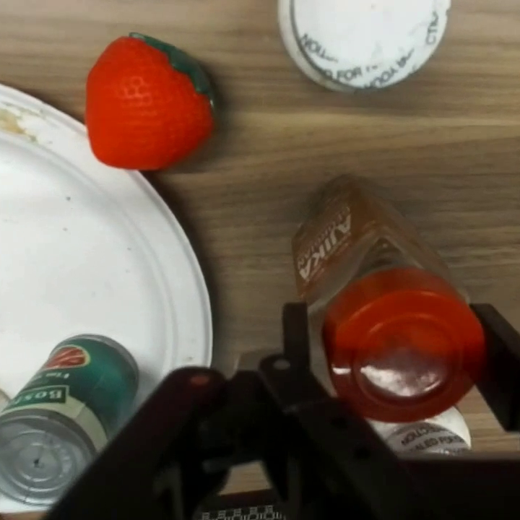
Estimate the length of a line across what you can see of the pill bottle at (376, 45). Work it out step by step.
Real size ≈ 4.4 cm
Endpoints: (284, 45), (438, 45)
Size in the image = 438 − 284 = 154 px
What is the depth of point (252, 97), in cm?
21.9
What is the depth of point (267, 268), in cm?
24.9
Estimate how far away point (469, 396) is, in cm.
28.4
